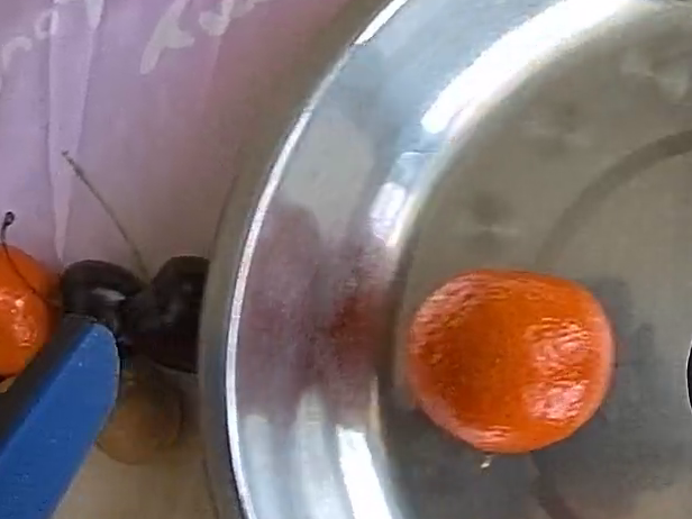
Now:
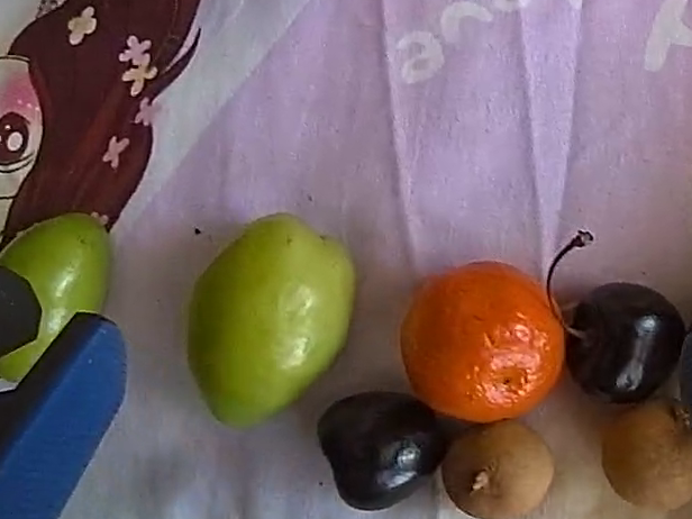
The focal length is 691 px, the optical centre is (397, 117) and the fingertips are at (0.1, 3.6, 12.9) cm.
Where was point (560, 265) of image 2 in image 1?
[67, 246]
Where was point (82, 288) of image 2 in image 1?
out of view
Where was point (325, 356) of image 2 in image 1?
out of view
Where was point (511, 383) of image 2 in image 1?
out of view
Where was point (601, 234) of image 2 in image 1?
[94, 219]
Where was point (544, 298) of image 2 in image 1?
[39, 272]
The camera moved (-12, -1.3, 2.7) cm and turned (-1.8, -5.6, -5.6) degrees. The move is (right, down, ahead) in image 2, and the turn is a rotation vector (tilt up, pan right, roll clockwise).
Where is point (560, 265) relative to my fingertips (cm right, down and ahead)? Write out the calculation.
Same point in image 1: (67, 246)
Lens distortion: too large to triangulate
Estimated depth: about 16.3 cm
Right of the camera: about 4.0 cm
Down from the camera: about 3.6 cm
From the fingertips = (right, down, depth) - fingertips = (4.0, 3.6, 16.3) - (0.1, 3.6, 12.9) = (3.9, 0.0, 3.4) cm
Between the fingers? no
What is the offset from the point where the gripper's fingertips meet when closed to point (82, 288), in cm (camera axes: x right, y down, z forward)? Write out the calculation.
Same point in image 1: out of view, so can't triangulate
Estimated depth: about 17.9 cm
Right of the camera: about -9.0 cm
Down from the camera: about 4.9 cm
From the fingertips = (right, down, depth) - fingertips = (-9.0, 4.9, 17.9) - (0.1, 3.6, 12.9) = (-9.1, 1.3, 5.0) cm
Between the fingers? no
